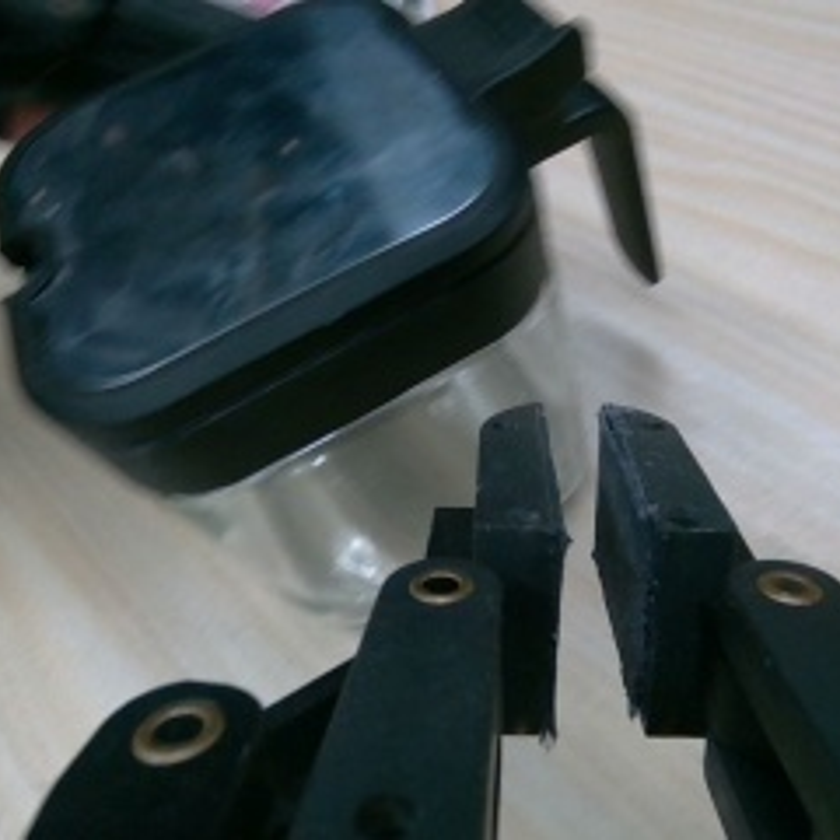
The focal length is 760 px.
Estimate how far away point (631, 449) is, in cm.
9.1
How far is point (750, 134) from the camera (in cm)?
21.9
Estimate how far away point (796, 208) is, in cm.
20.1
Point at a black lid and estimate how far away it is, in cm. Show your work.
Position in the image: (267, 229)
Edge pixels: (17, 362), (503, 119)
Apparent span = √((503 - 17)² + (362 - 119)²) = 543 px
True span ≈ 7.1 cm
Distance from the camera = focal length × true span / apparent span = 760 × 7.1 / 543 = 9.9 cm
